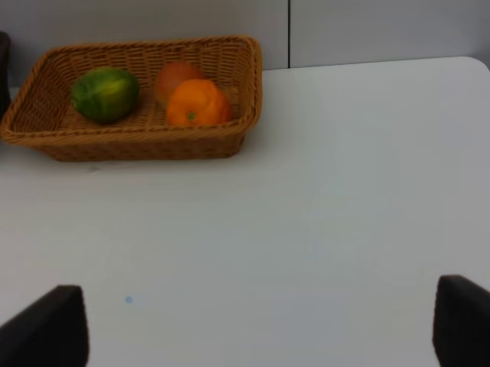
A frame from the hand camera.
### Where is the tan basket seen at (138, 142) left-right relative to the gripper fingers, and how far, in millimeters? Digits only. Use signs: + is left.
+121

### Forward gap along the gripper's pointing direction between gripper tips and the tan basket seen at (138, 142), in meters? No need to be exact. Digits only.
0.40

